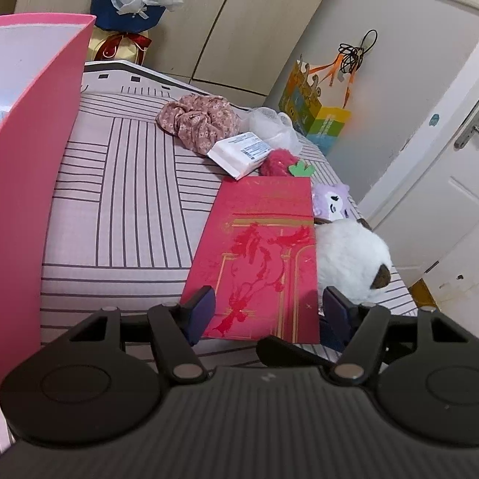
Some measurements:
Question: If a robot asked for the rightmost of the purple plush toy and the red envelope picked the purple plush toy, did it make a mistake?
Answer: no

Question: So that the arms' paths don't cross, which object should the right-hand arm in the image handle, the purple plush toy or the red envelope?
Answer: the purple plush toy

